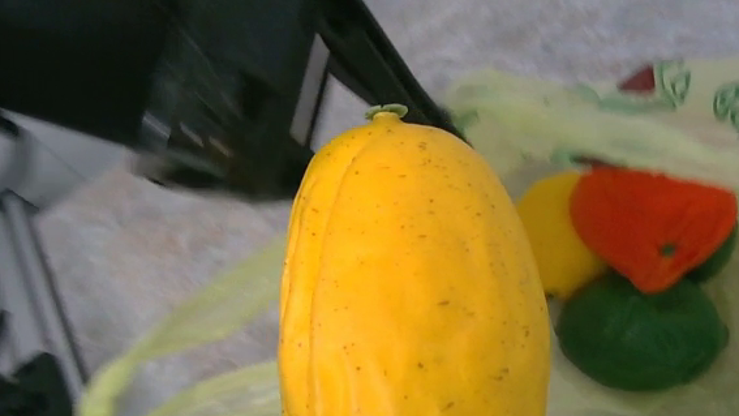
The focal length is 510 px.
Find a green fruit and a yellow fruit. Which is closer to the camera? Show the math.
Green fruit: pixel (632, 339), depth ≈ 24.8 cm
Yellow fruit: pixel (415, 346), depth ≈ 7.1 cm
Comparison: 7.1 < 24.8
Answer: yellow fruit
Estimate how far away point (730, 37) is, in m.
0.42
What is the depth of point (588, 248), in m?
0.26
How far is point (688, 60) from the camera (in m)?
0.41
